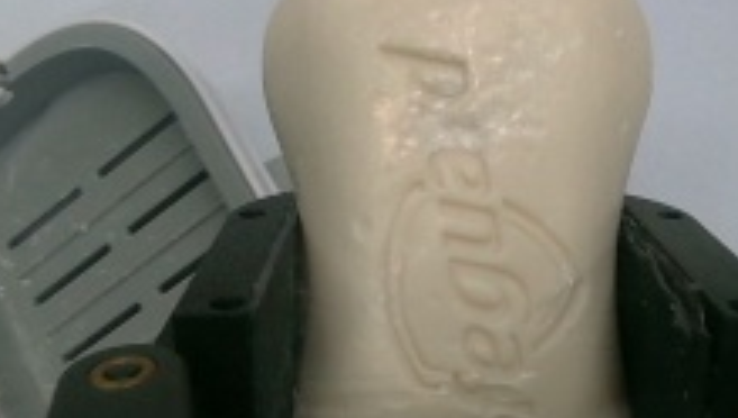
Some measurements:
Input: I want to know how far the point at [176, 102] is from the grey slotted soap dish at [55, 247].
[1] 7.5 cm [2] 3.7 cm [3] 5.3 cm [4] 10.7 cm
Output: [3] 5.3 cm
Input: I want to know how far the point at [38, 247] is from the point at [21, 308].
Output: 1.6 cm.
Input: I want to know how far the point at [82, 65] is from the point at [662, 183].
[1] 15.2 cm [2] 9.8 cm
Output: [1] 15.2 cm
Input: I want to know how far the point at [28, 28] is from the point at [234, 389].
[1] 19.3 cm [2] 9.7 cm
Output: [1] 19.3 cm
Input: What's the depth of the grey slotted soap dish at [55, 247] in this frame?
[1] 35.0 cm [2] 9.4 cm [3] 18.2 cm
Output: [3] 18.2 cm
Input: which is nearer, the point at [28, 28] or the point at [82, 65]
[1] the point at [82, 65] [2] the point at [28, 28]
Output: [1] the point at [82, 65]
Input: What is the distance between the camera and the point at [176, 102]?
[1] 15.9 cm [2] 32.1 cm
Output: [1] 15.9 cm
